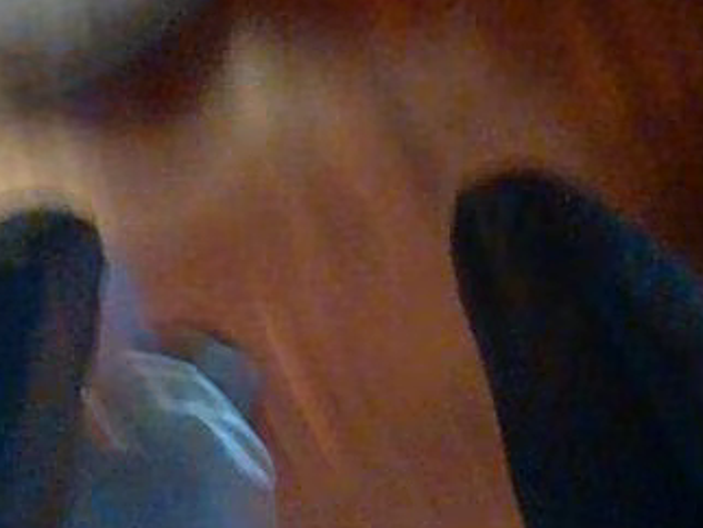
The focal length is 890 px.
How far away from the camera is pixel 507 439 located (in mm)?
88

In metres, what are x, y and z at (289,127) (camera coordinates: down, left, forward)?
(-0.100, 0.047, 0.645)

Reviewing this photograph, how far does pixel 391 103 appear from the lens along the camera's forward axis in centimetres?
65.5

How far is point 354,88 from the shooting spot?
0.651 m

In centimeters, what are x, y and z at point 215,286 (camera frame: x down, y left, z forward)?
(1.7, 10.2, 64.3)

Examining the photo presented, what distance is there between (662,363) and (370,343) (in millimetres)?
600

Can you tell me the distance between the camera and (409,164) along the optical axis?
0.660m

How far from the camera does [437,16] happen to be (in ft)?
2.156

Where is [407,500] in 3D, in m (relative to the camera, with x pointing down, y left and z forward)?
(0.181, -0.041, 0.671)

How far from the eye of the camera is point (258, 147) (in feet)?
2.108

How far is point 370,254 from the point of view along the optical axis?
2.162ft

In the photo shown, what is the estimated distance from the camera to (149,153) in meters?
0.632

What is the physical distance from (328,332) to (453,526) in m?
0.179

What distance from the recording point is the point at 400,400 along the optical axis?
0.667 metres
